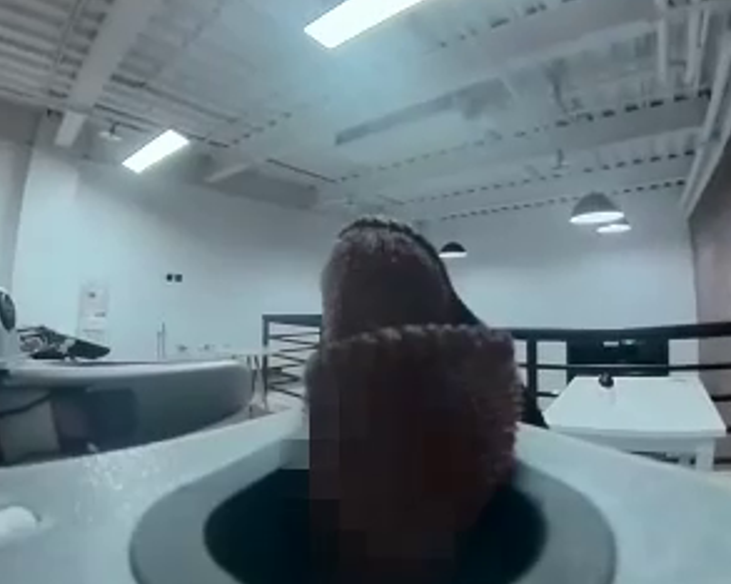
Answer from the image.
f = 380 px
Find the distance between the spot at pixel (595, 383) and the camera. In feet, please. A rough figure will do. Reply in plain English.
That's 5 ft.
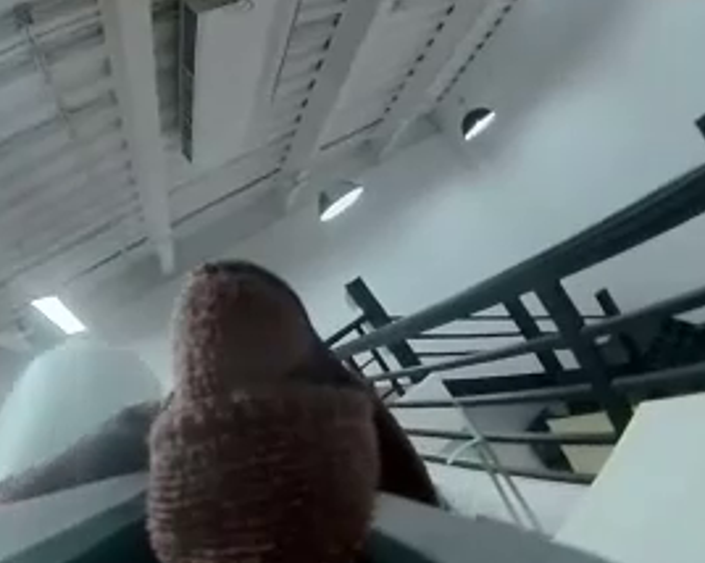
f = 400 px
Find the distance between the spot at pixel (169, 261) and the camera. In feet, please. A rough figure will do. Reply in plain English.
That's 14 ft.
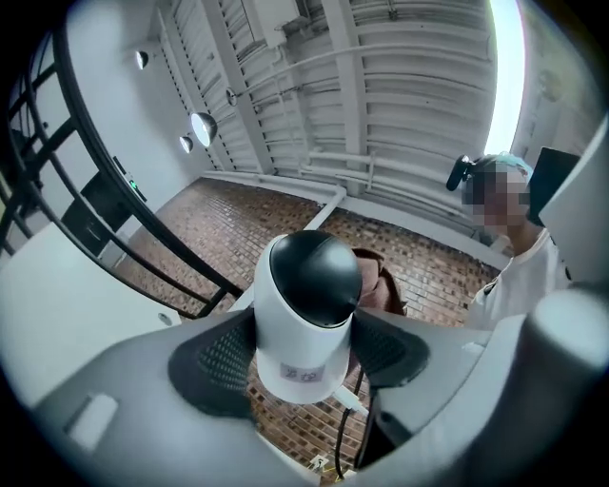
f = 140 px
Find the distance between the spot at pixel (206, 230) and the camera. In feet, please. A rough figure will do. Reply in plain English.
That's 7 ft.
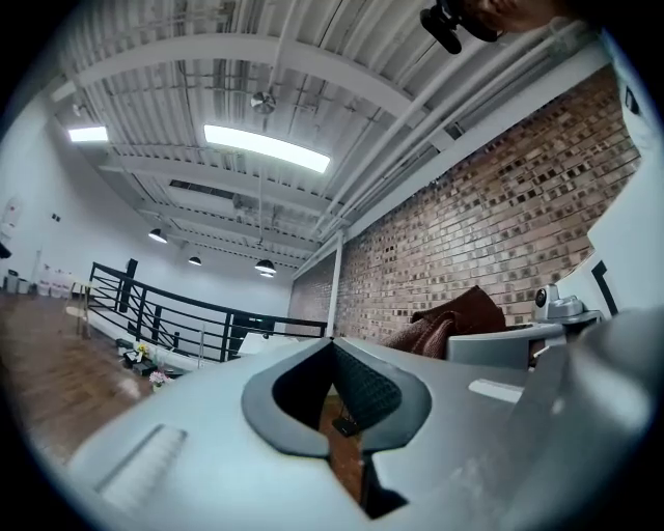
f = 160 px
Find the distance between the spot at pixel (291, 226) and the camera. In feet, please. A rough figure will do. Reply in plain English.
That's 12 ft.
